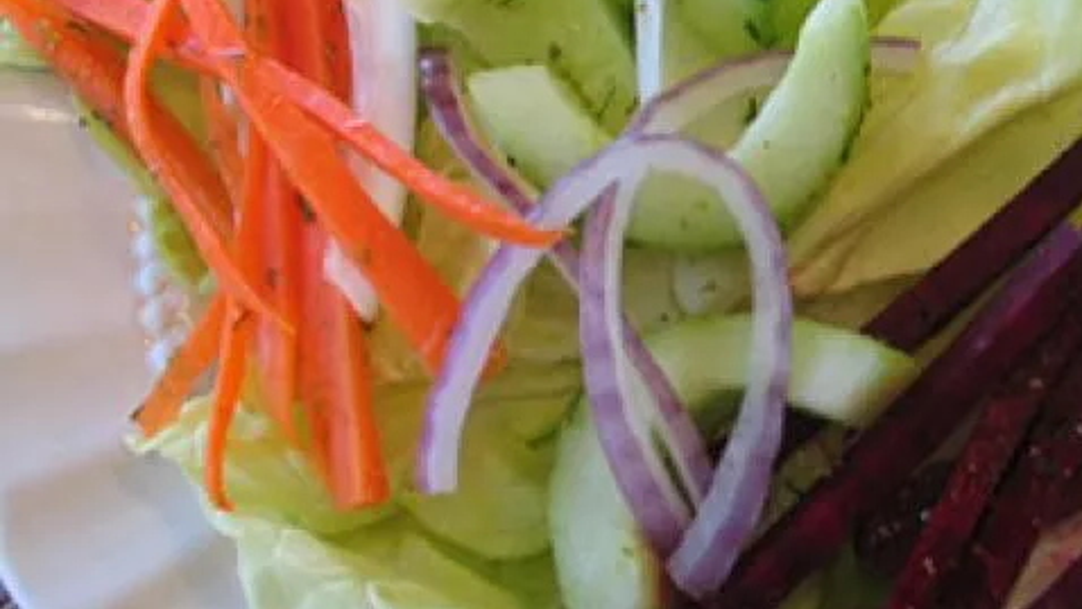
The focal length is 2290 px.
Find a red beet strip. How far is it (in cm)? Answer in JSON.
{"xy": [981, 261], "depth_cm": 31.5}
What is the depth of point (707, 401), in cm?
30.7
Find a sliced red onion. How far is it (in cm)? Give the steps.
Pixel: (766, 354)
Edges: (585, 164), (716, 585)
Size in the image = sqrt((716 - 585)**2 + (585 - 164)**2) = 441 px
Actual size ~ 5.8 cm
Depth = focal length * actual size / size in the image = 2290 * 5.8 / 441 = 30.1 cm
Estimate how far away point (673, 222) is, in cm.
31.2
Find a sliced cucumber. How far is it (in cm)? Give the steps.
Pixel: (763, 148)
Edges: (510, 157), (863, 112)
Size in the image = sqrt((863 - 510)**2 + (157 - 112)**2) = 356 px
Actual size ~ 4.8 cm
Depth = focal length * actual size / size in the image = 2290 * 4.8 / 356 = 30.9 cm
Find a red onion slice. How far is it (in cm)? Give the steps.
Pixel: (766, 367)
Edges: (680, 141), (711, 589)
Size in the image = sqrt((711 - 680)**2 + (589 - 141)**2) = 449 px
Actual size ~ 5.8 cm
Depth = focal length * actual size / size in the image = 2290 * 5.8 / 449 = 29.6 cm
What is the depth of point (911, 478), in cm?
30.2
